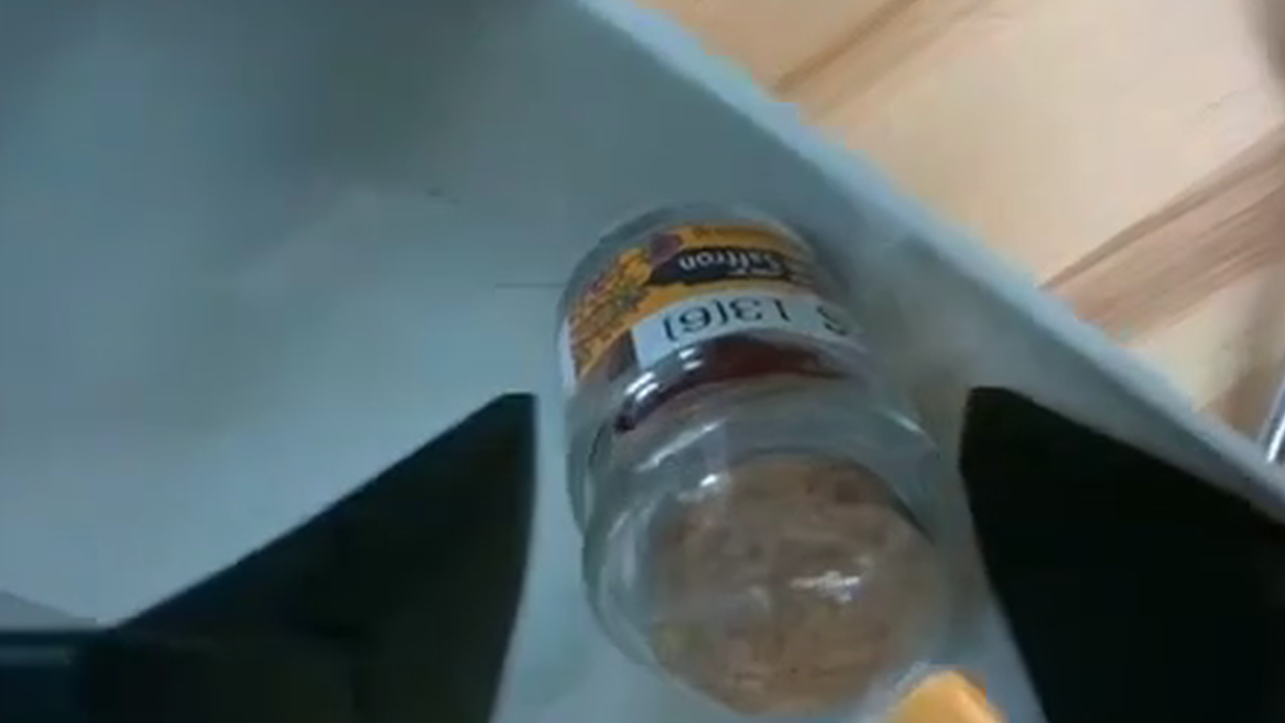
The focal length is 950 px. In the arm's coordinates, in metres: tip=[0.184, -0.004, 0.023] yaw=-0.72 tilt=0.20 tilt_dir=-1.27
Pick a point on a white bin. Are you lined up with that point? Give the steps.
White bin: pixel (200, 121)
Spot straight below the gripper: (754, 428)
Gap right in the image ≈ -0.064 m
Gap up in the image ≈ 0.029 m
Image right, in the arm's axes = (cos(yaw), sin(yaw)) = (cos(-0.72), sin(-0.72)) = (0.752, -0.659)
Image up, in the arm's axes = (-sin(yaw), cos(yaw)) = (0.659, 0.752)
Move = gap right × image right + gap up × image up = -0.064 × (0.752, -0.659) + 0.029 × (0.659, 0.752) = (-0.029, 0.064) m
Goal = tip + move = (0.184, -0.004) + (-0.029, 0.064) = (0.155, 0.060) m
Distance to move = √((-0.029)² + 0.064²) = 0.070 m
Lined up (within 0.02 m)? 0.070 ≥ 0.02, so no
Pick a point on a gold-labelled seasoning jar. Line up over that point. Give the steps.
Gold-labelled seasoning jar: pixel (759, 478)
Spot straight below the gripper: (754, 428)
Gap right in the image ≈ -0.005 m
Gap up in the image ≈ 0.009 m (measured in the arm's xy plane; from this camera angle, the point appears below the landing spot)
Image right, in the arm's axes = (cos(yaw), sin(yaw)) = (cos(-0.72), sin(-0.72)) = (0.752, -0.659)
Image up, in the arm's axes = (-sin(yaw), cos(yaw)) = (0.659, 0.752)
Move = gap right × image right + gap up × image up = -0.005 × (0.752, -0.659) + 0.009 × (0.659, 0.752) = (0.002, 0.010) m
Goal = tip + move = (0.184, -0.004) + (0.002, 0.010) = (0.186, 0.006) m
Distance to move = √(0.002² + 0.010²) = 0.010 m
Lined up before moving (within 0.02 m)? 0.010 < 0.02, so yes
